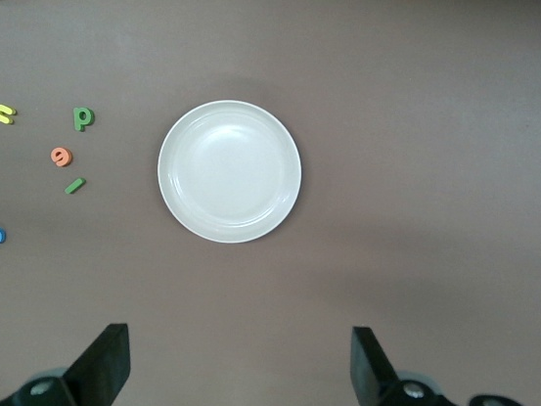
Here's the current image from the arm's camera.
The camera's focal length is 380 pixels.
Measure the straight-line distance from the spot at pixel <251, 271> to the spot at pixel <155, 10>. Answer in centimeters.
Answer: Looks like 39 centimeters.
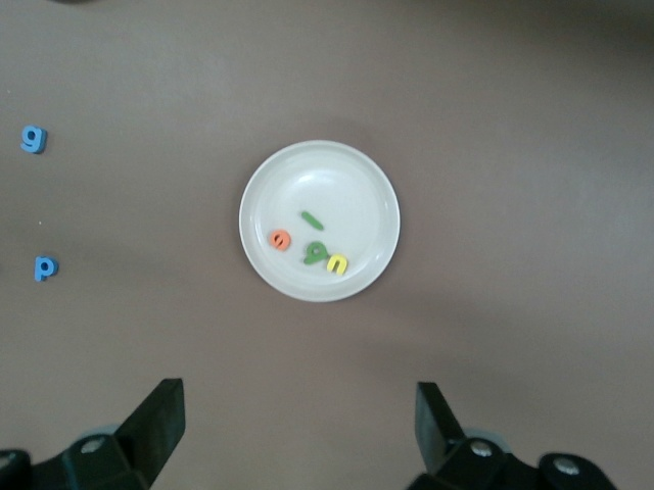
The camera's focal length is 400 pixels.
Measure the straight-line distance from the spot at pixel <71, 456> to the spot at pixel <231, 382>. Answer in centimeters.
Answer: Looks like 48 centimeters.
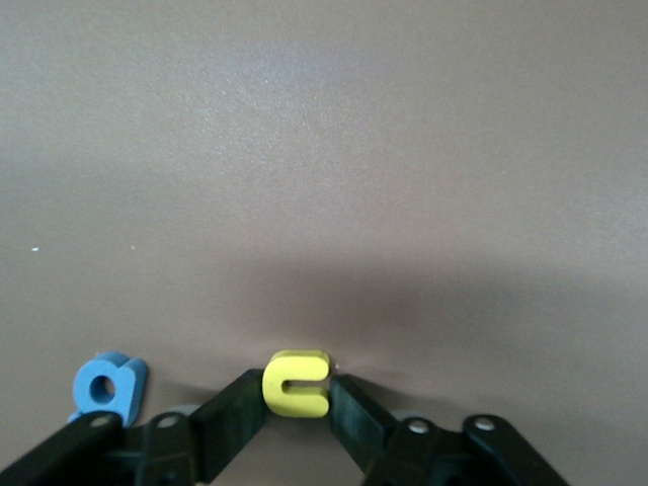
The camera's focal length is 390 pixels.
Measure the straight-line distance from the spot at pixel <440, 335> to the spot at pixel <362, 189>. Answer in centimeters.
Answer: Looks like 6 centimeters.
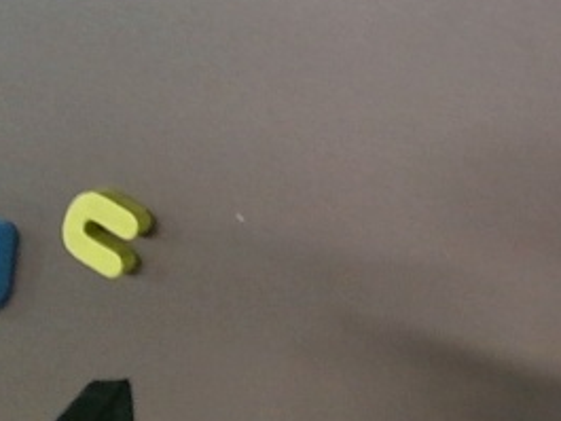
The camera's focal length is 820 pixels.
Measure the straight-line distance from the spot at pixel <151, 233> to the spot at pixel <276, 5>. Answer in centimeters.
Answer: Looks like 8 centimeters.
